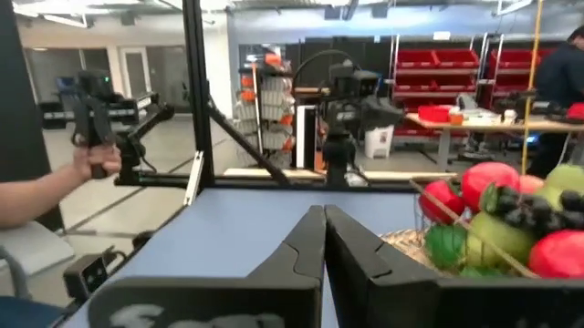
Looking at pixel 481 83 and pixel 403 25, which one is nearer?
pixel 481 83

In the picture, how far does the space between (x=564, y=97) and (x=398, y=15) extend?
8.903ft

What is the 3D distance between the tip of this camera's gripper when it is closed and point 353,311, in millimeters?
43

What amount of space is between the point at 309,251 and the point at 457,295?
0.038 m

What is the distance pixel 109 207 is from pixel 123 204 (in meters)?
0.111

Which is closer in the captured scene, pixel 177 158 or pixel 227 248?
pixel 227 248

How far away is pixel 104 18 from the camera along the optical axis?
14.631 feet

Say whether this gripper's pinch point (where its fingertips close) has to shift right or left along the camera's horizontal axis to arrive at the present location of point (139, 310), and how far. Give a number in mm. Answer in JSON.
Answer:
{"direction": "left", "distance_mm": 29}

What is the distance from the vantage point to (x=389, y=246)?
2.81 inches

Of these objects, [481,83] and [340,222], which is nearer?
[340,222]

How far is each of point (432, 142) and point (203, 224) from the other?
158.51 inches

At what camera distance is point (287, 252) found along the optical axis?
6.8cm

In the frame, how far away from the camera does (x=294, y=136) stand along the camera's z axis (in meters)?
2.865

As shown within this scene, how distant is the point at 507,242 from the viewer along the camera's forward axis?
0.343 m

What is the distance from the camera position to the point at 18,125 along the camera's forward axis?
5.905ft

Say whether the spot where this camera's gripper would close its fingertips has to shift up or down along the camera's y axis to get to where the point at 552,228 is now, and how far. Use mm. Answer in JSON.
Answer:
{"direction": "down", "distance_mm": 48}

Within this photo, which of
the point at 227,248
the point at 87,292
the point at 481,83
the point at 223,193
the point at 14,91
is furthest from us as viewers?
the point at 481,83

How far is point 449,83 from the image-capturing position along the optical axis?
3.794 metres

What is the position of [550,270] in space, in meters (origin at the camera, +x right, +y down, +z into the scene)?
(0.238, 0.097, 0.271)

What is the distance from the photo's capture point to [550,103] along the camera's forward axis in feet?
7.432

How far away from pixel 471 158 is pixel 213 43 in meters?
4.168

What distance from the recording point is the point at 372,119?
580mm

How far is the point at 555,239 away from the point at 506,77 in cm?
440.1

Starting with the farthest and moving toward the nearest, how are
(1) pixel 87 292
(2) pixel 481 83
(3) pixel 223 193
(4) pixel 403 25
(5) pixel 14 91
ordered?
(4) pixel 403 25 > (2) pixel 481 83 > (5) pixel 14 91 > (3) pixel 223 193 > (1) pixel 87 292

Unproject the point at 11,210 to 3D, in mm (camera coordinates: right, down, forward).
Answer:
(-538, 88, 558)

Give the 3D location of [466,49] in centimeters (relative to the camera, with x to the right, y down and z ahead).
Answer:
(222.0, -148.0, 374.1)

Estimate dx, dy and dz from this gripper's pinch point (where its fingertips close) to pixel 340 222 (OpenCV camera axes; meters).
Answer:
(0.003, -0.001, -0.022)
